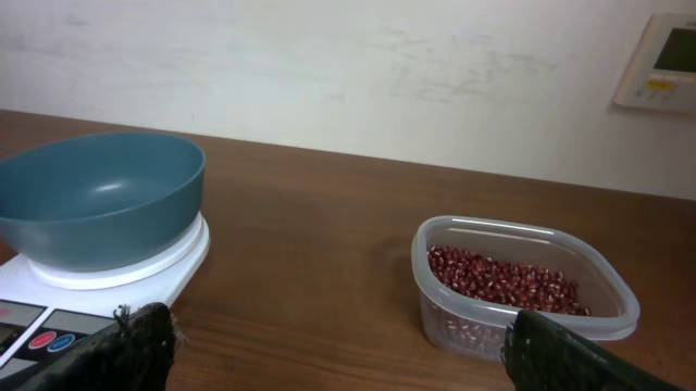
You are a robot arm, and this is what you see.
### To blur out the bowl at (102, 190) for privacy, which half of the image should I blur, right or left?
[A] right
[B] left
B

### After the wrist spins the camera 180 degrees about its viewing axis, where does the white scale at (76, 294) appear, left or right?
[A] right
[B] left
A

